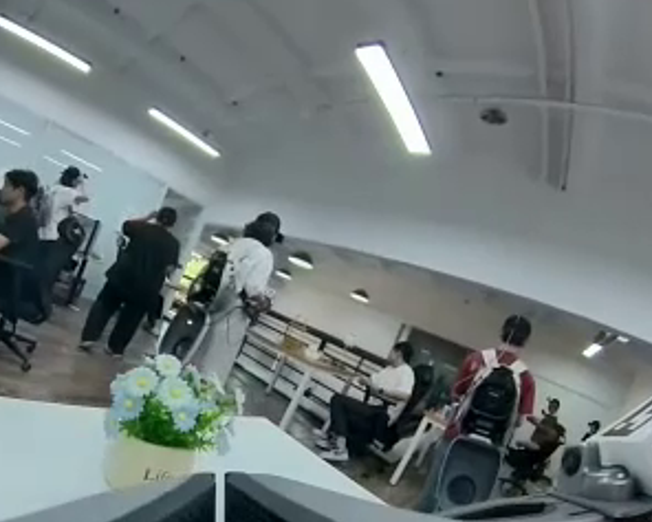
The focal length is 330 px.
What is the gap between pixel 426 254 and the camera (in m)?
3.976

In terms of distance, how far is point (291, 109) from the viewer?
177.27 inches

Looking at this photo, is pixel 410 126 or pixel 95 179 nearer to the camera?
pixel 410 126

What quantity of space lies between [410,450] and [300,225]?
3.138 metres

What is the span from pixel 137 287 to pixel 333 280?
3039mm

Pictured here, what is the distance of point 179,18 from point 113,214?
9.596 feet

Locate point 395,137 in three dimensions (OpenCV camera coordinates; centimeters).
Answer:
(89.6, -152.9, 428.0)

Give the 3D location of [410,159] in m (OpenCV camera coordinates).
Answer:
(1.067, -1.247, 4.278)

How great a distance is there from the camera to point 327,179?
4.733 m

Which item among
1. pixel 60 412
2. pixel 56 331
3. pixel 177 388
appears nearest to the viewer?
pixel 177 388

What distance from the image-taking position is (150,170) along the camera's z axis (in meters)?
4.869

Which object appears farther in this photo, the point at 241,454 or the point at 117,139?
the point at 117,139

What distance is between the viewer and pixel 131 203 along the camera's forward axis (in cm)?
463.4

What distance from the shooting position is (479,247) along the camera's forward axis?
3.753 m

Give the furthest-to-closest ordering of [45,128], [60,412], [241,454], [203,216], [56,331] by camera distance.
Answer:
[203,216] > [45,128] > [56,331] > [241,454] > [60,412]

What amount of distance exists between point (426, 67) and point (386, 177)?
146.9 cm

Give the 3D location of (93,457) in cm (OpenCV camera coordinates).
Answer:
(-29.6, 26.1, 31.8)

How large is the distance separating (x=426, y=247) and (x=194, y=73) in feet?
12.642

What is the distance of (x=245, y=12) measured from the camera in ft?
10.103

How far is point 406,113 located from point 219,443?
2766 mm

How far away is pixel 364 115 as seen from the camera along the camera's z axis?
163.10 inches

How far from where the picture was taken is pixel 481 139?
370.0cm

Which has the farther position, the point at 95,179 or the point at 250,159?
the point at 250,159
